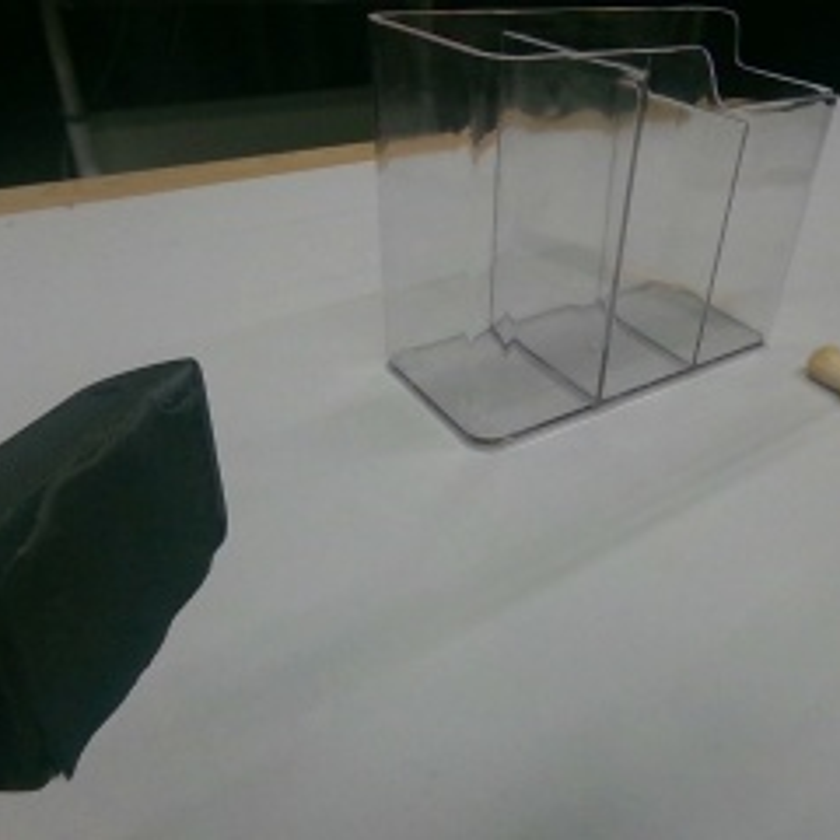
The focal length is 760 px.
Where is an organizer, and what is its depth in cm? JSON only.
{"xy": [600, 155], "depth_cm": 18.1}
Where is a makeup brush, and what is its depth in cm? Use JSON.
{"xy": [831, 372], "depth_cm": 25.0}
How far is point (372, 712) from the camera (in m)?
0.142
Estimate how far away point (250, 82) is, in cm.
189.9
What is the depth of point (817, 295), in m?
0.316
